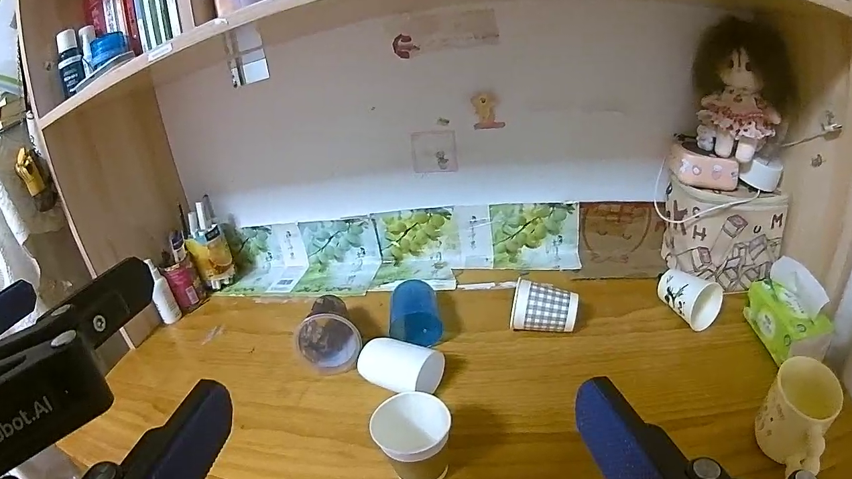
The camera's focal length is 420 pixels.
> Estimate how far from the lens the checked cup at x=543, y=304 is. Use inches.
It's roughly 19.9 in from the lens.
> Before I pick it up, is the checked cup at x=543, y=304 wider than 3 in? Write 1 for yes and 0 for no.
0
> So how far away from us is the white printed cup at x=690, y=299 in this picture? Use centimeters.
45.0 cm, roughly.
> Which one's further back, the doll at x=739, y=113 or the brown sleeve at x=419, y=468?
The doll, it's more distant.
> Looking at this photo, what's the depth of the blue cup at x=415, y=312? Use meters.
About 0.533 m.
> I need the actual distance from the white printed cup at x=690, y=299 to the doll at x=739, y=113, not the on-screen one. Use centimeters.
27.5 cm or so.
